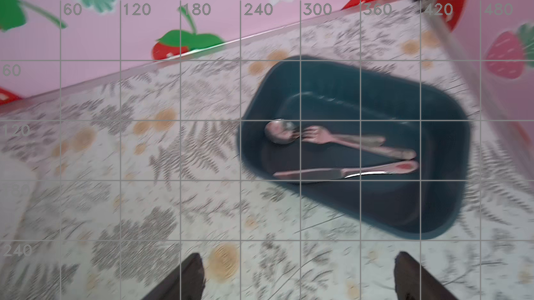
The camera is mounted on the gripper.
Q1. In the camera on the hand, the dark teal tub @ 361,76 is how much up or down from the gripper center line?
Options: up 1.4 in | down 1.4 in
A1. up 1.4 in

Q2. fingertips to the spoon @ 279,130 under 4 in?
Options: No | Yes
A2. No

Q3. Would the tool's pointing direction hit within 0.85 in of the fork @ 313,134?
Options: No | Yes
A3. No

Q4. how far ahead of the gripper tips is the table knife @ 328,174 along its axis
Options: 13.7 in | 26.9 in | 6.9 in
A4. 6.9 in

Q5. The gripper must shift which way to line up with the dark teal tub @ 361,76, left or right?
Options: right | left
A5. right

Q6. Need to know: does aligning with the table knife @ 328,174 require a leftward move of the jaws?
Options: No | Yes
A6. No

